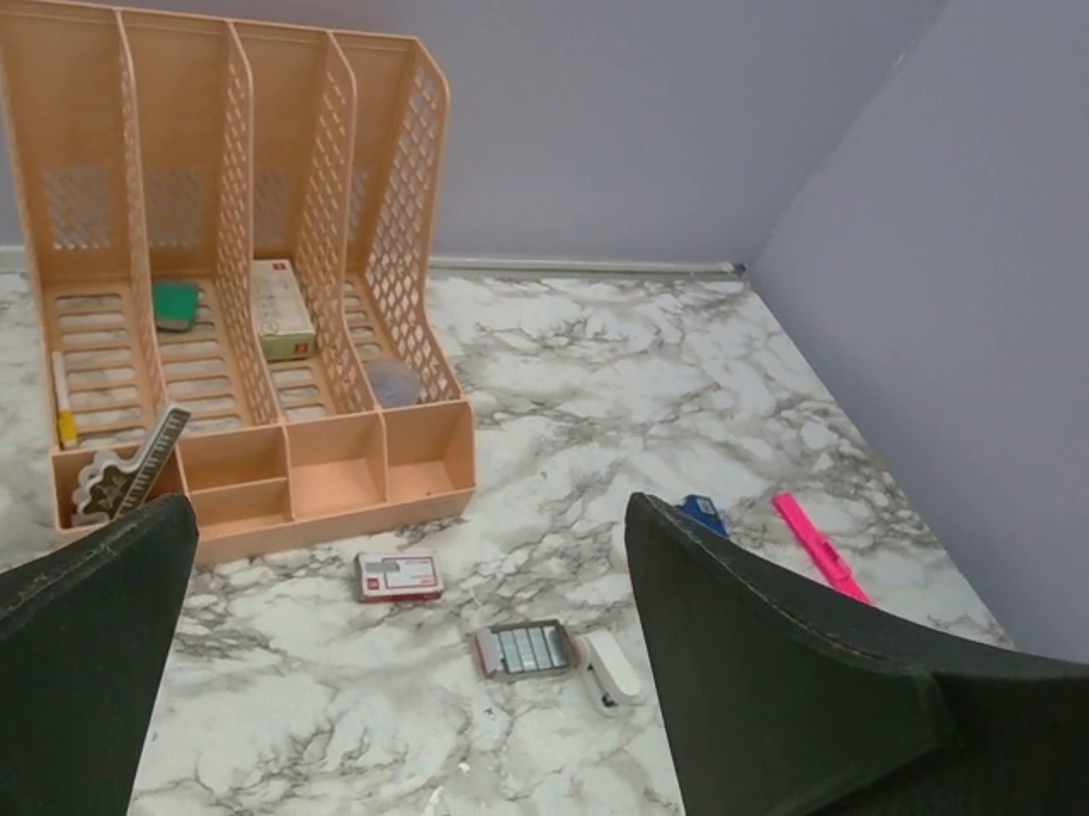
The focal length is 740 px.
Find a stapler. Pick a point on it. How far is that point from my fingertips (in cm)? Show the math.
Where the fingertips would meet: pixel (408, 510), depth ~ 14.9 cm
Stapler: pixel (610, 675), depth ~ 58.0 cm
Forward = object depth - fingertip depth = 58.0 - 14.9 = 43.1 cm
Right of the fingertips ~ 13.8 cm
Down from the fingertips ~ 18.6 cm
Total distance = sqrt(forward**2 + right**2 + down**2) = sqrt(43.1**2 + 13.8**2 + 18.6**2) = 48.9 cm
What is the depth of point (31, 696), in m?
0.088
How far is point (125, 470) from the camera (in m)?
0.508
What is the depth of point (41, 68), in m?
0.537
